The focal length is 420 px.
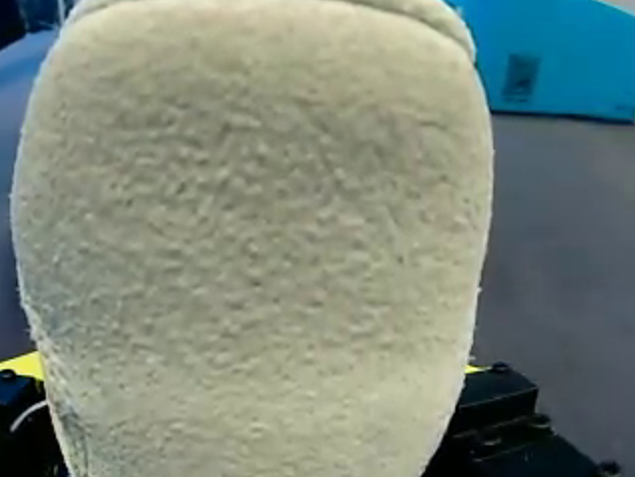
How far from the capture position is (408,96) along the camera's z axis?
0.155ft

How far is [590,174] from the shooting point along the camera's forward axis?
0.296 metres

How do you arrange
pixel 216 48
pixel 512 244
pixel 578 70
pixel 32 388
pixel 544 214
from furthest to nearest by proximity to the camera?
pixel 578 70, pixel 544 214, pixel 512 244, pixel 32 388, pixel 216 48

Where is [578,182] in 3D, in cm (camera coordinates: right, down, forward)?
(20.6, -3.6, 28.2)

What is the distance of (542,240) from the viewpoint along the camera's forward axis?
0.217 meters

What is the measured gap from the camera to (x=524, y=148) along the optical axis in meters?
0.319

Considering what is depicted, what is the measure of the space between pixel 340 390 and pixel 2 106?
0.434 m

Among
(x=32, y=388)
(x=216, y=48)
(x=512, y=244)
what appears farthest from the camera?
(x=512, y=244)

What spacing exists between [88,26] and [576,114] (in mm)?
516

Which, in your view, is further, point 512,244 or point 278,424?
point 512,244

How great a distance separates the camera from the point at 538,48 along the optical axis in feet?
1.152

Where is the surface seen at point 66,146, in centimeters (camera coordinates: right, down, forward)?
(-2.9, -1.1, 4.2)

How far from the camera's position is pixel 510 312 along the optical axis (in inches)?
6.76

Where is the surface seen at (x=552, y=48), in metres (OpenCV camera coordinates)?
(0.253, -0.181, 0.354)

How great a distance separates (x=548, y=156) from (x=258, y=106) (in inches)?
13.37

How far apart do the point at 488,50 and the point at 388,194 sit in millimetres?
389

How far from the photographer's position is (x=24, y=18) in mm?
1488

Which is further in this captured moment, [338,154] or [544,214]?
[544,214]

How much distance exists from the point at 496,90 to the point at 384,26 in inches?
15.17

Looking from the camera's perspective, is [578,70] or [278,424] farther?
[578,70]

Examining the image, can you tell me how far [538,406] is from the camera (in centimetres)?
13.3

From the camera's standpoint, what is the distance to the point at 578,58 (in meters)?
0.369

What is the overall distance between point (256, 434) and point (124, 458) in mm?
21
